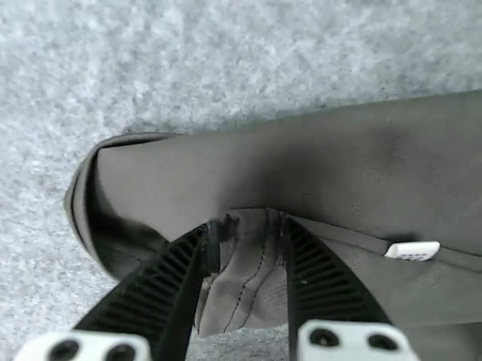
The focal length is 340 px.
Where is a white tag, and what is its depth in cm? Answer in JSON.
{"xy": [410, 250], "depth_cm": 13.6}
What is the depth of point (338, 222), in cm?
13.6
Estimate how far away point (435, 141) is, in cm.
12.2
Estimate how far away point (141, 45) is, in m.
0.12
